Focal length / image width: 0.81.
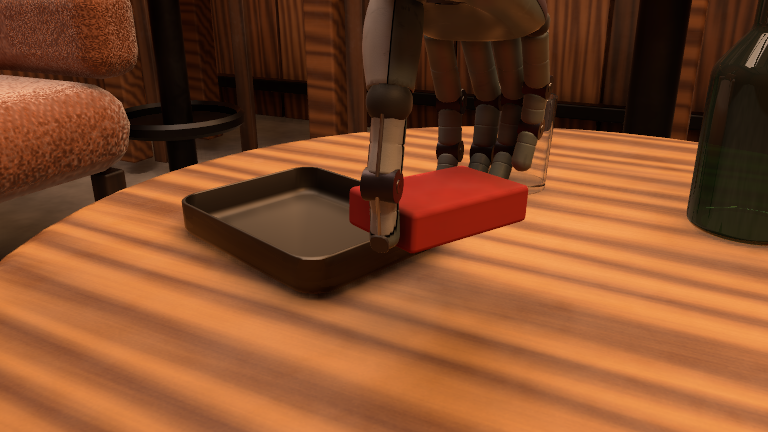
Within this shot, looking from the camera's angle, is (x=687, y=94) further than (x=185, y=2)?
No

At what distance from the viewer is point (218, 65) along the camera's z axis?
3.52m

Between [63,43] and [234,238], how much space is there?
3.982ft

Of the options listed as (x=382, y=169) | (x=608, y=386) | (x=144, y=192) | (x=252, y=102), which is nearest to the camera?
(x=382, y=169)

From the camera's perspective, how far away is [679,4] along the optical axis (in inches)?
39.40

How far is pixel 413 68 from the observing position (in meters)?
0.30

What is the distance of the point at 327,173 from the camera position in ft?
1.91

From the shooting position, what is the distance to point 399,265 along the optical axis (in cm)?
45.5

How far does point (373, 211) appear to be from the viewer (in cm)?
30.9

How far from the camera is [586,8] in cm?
248.1

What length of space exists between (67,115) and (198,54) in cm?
130.8

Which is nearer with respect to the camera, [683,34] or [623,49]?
[683,34]

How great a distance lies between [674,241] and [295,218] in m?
0.31

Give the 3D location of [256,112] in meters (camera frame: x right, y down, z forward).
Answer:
(-0.694, -0.564, 3.427)

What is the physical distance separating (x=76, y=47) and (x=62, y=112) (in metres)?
0.17

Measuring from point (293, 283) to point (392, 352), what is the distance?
0.10 m

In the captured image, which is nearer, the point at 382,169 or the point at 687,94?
the point at 382,169

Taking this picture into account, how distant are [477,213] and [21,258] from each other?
35.0 centimetres

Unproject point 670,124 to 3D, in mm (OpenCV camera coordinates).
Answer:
(491, -157, 1079)

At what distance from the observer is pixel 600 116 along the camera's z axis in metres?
2.52

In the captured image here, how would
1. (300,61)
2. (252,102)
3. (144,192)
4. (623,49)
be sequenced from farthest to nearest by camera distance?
1. (300,61)
2. (623,49)
3. (252,102)
4. (144,192)

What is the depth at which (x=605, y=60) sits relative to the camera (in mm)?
2588

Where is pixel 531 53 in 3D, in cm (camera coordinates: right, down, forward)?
(7.8, -8.6, 33.4)
